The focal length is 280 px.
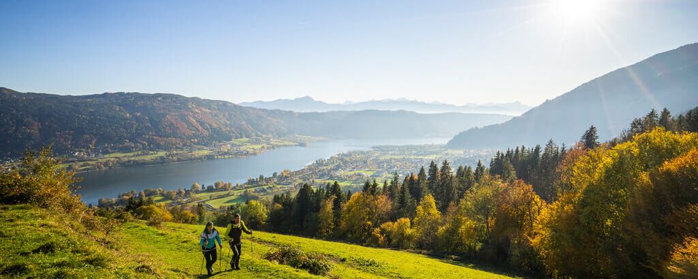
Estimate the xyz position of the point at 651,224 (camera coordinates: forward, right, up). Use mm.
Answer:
(18344, 19732, -5571)

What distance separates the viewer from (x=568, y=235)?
2338 cm

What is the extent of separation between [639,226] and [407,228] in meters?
26.9

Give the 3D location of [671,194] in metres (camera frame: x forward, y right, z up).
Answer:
(18.47, 21.12, -3.60)

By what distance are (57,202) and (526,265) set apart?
4046 centimetres

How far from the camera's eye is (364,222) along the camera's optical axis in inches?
1988

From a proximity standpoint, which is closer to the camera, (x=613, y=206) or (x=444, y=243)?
(x=613, y=206)

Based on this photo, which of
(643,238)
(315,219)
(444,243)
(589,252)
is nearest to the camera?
(643,238)

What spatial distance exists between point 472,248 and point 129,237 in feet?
117

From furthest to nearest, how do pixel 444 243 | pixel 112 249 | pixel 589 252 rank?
1. pixel 444 243
2. pixel 589 252
3. pixel 112 249

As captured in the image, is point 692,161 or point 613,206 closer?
point 692,161

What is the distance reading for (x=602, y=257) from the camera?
69.0 ft

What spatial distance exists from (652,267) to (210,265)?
82.6ft

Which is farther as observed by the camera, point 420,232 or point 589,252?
point 420,232

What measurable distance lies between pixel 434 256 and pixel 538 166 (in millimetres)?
45529

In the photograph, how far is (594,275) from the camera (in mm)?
22297

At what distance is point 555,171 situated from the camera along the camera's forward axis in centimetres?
5475

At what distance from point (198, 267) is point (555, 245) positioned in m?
27.9

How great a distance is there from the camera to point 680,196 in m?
18.3

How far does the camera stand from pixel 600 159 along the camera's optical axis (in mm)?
31328

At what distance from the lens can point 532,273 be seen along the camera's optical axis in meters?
27.3

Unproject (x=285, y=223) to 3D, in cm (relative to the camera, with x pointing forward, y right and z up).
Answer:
(6159, -1379, -1841)

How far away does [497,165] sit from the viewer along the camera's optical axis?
77062 mm
